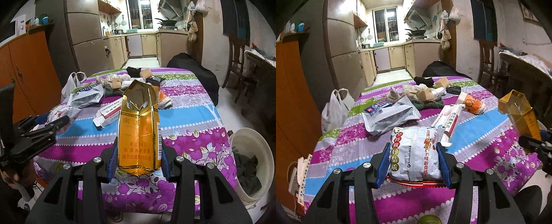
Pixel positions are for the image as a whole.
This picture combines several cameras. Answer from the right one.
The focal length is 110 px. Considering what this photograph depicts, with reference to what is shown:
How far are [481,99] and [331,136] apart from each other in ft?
1.929

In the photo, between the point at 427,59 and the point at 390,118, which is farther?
the point at 427,59

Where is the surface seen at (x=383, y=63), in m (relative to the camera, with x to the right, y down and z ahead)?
(-0.864, -1.558, 2.698)

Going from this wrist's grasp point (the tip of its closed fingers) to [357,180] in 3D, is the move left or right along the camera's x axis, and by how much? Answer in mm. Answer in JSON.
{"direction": "left", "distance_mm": 38}

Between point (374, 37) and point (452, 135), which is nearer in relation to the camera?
point (452, 135)

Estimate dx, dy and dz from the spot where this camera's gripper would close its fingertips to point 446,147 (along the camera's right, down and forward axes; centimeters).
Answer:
(6.7, 2.6, 7.2)

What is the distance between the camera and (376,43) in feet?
8.533

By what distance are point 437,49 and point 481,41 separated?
2.609ft

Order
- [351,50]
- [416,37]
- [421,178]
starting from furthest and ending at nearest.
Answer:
[416,37]
[351,50]
[421,178]

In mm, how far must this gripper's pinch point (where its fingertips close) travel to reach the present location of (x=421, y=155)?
37

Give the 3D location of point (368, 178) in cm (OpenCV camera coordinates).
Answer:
(-3.3, 4.4, 6.2)

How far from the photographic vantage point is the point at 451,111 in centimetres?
25.0

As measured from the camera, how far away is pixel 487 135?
0.210m

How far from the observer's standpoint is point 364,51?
1.401m

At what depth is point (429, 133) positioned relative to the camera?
0.112m

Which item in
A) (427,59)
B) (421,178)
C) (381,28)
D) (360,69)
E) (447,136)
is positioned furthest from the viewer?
(381,28)

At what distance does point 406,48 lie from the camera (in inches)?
79.51

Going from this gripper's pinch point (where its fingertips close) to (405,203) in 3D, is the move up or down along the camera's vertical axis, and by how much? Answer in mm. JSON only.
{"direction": "down", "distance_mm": 99}

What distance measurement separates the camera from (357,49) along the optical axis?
904 mm

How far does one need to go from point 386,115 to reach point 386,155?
0.151 metres

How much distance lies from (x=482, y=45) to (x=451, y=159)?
6.461ft

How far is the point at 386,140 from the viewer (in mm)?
230

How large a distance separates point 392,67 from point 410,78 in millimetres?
1071

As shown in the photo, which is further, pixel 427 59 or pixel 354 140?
pixel 427 59

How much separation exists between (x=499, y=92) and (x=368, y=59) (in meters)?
2.573

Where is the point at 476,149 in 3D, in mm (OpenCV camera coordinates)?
(132, 67, 187)

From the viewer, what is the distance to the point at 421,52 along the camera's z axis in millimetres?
1431
